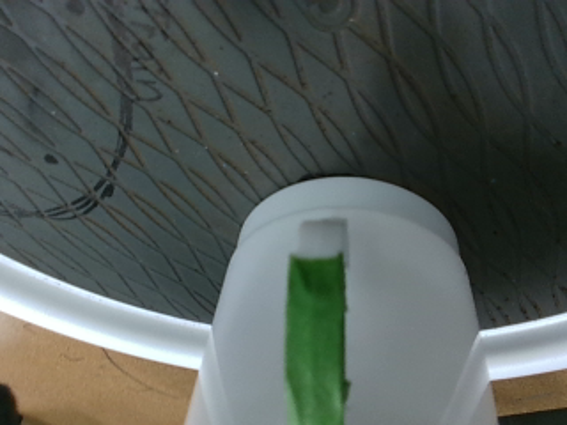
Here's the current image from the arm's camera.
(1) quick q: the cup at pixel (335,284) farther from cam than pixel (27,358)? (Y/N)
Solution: N.
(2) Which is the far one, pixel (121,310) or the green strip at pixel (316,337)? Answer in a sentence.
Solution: Pixel (121,310) is further.
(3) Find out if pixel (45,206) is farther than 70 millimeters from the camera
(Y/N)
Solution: Y.
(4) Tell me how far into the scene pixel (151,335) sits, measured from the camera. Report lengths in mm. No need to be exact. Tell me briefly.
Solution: Depth: 192 millimeters.
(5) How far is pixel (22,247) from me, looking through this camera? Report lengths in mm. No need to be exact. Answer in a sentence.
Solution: I'd say 172 millimeters.
